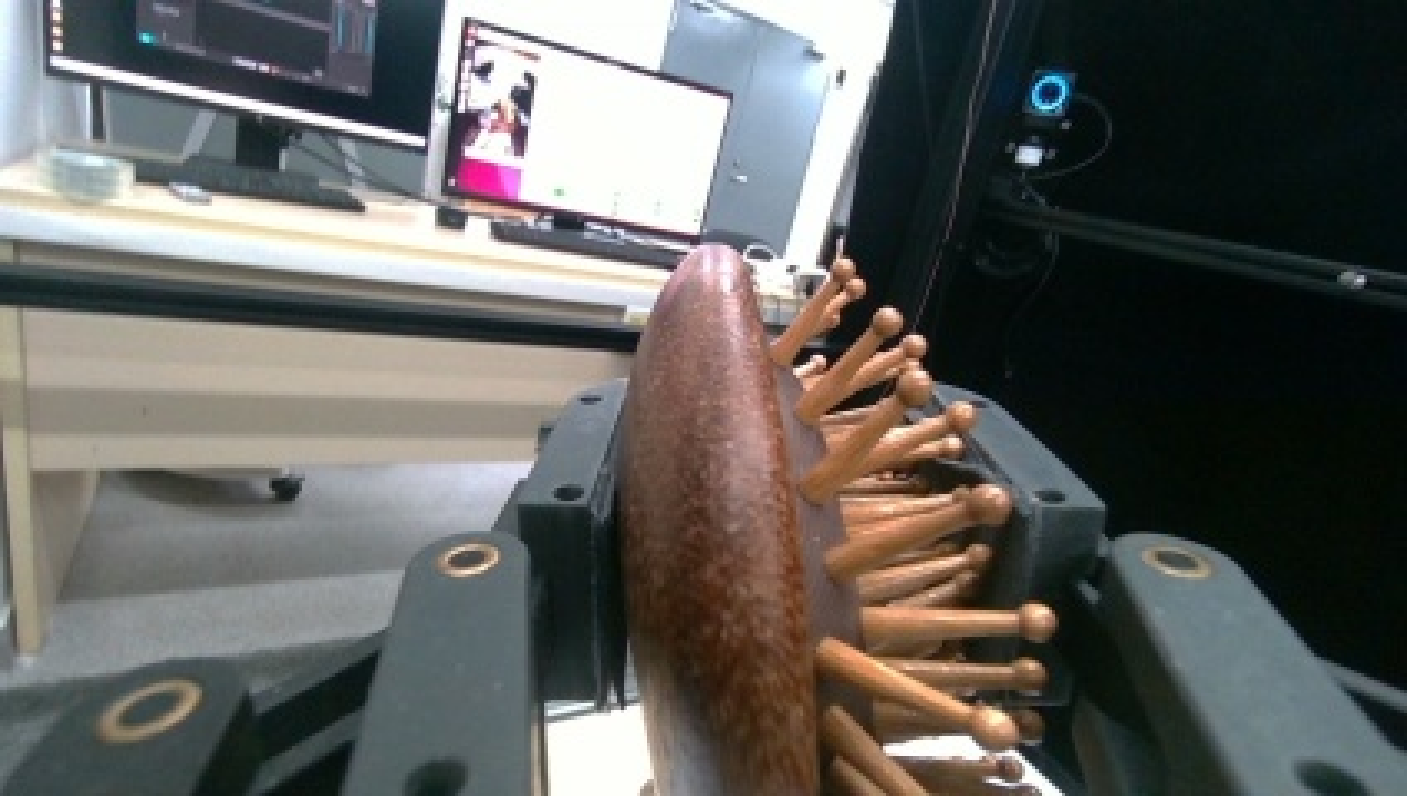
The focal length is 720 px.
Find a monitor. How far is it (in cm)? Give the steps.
Location: (582, 140)
Edge pixels: (451, 105), (713, 168)
Span in pixels = √((713 − 451)² + (168 − 105)²) = 269 px
Physical span ≈ 59.9 cm
Distance = focal length × physical span ÷ span in pixels = 720 × 59.9 ÷ 269 = 160.3 cm
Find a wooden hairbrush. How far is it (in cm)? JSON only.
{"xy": [784, 582], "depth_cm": 6.9}
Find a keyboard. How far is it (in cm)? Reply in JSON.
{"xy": [280, 187], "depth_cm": 132.1}
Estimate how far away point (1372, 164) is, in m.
0.92
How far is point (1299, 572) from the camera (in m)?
1.02
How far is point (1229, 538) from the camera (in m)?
1.09
